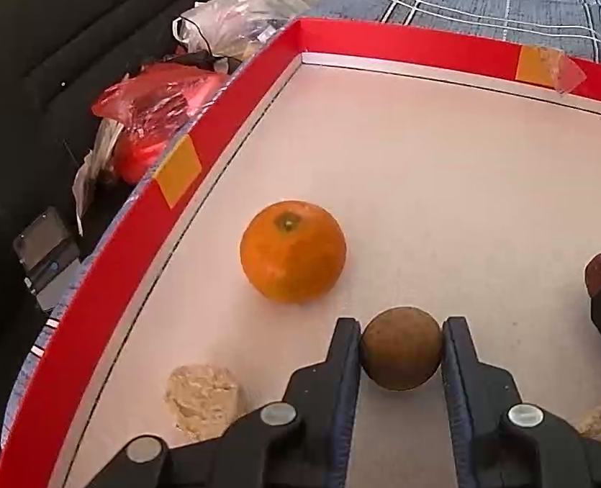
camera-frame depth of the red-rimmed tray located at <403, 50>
Estimated at 8.6 inches.
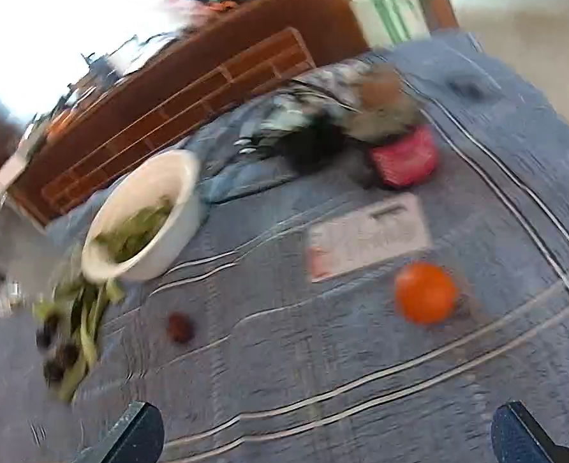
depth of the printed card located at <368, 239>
Estimated at 10.5 inches.
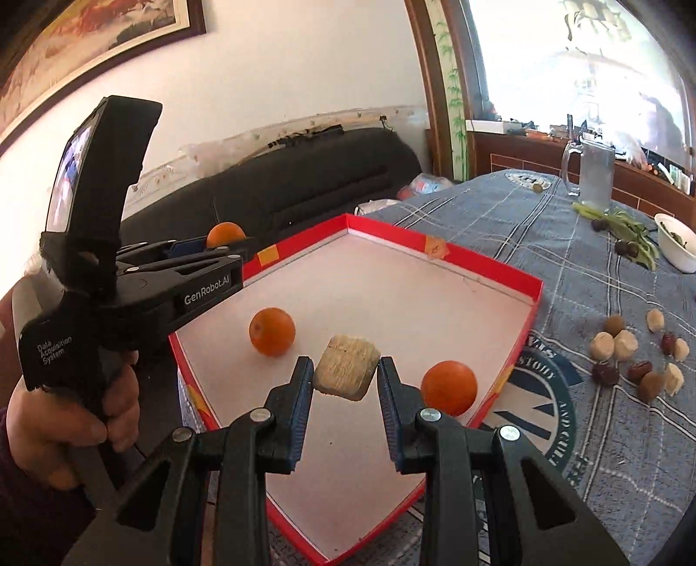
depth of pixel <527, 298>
Estimated at 8.2 inches.
